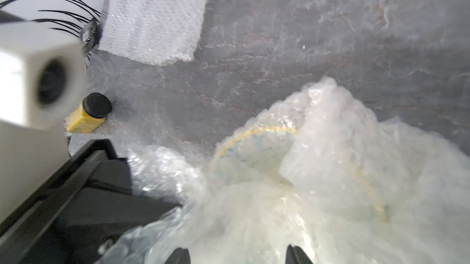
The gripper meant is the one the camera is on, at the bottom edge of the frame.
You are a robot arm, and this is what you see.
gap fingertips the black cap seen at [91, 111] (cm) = 39
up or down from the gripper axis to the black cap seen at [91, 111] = down
